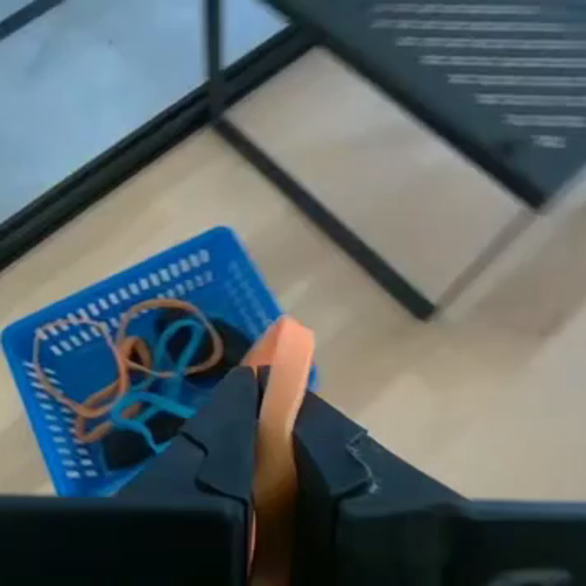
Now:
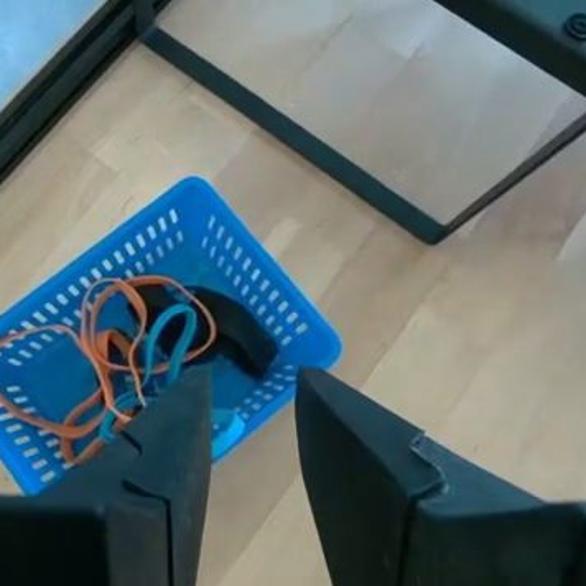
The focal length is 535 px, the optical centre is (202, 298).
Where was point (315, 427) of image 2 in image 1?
on the gripper
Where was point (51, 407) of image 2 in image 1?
[76, 390]
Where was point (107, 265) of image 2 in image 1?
[144, 284]
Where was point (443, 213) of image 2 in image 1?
[433, 293]
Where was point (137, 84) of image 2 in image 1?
[199, 157]
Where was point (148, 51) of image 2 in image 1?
[214, 134]
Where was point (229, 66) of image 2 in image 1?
[276, 154]
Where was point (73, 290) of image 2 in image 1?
[113, 298]
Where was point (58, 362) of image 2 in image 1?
[89, 358]
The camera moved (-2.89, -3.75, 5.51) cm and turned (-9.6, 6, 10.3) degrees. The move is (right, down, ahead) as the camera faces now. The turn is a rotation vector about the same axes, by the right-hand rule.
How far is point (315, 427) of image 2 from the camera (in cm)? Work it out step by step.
Match in image 1: it moves with the camera, so can't triangulate
Depth ≈ 8.9 cm
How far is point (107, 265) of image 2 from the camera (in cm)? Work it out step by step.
Match in image 1: (144, 284)
Lens distortion: small
With the camera's turn undone = (144, 284) rotated by (9.6, -6, -10.3) degrees = (75, 209)
Disparity in y = 209 − 265 = -56 px
Pixels from centre = 209 − 298 = -89 px
Depth = (focal length × move down − pixels from centre × move ahead) ÷ disparity = (535 × (-3.75) − (-89) × 5.51) ÷ (-56) = (-2006.25 − (-490.39)) ÷ (-56) = -1515.86 ÷ (-56) = 27.1 cm
